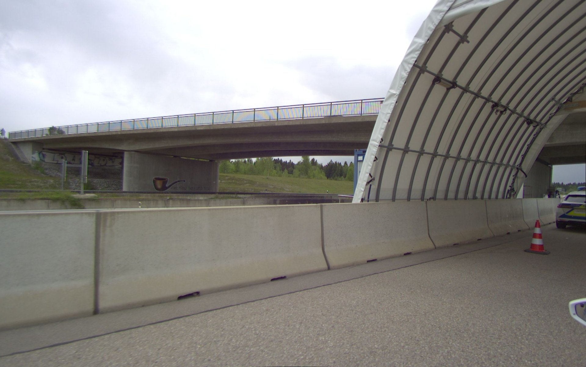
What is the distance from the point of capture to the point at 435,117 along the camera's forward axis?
7838 mm

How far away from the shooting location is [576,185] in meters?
11.3

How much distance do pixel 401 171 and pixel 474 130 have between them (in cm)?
337

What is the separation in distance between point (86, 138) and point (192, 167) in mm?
15036

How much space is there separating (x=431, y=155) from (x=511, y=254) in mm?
3080

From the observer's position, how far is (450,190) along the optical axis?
992 centimetres

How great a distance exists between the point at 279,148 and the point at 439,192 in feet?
85.8

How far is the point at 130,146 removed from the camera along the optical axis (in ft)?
129

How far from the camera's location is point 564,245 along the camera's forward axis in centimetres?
819

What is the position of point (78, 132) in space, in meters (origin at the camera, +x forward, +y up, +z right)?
(41.70, 7.04, -30.12)

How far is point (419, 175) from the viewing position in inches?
336

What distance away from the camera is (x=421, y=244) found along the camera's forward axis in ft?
23.6

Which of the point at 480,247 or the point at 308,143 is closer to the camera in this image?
the point at 480,247

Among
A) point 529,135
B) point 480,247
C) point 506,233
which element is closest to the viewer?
point 480,247

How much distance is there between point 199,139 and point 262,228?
101 ft

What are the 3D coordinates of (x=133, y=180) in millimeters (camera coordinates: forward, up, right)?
(38971, 631, -20918)

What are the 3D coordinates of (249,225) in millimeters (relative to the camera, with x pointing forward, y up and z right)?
(4742, -603, -724)

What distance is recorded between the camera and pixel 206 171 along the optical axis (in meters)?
45.4

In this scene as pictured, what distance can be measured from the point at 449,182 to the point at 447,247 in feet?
9.22

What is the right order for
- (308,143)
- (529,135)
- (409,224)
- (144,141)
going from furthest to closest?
(144,141), (308,143), (529,135), (409,224)

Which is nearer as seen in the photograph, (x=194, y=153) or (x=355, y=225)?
(x=355, y=225)

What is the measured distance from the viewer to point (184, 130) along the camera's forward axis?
31756 mm

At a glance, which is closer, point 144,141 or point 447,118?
point 447,118
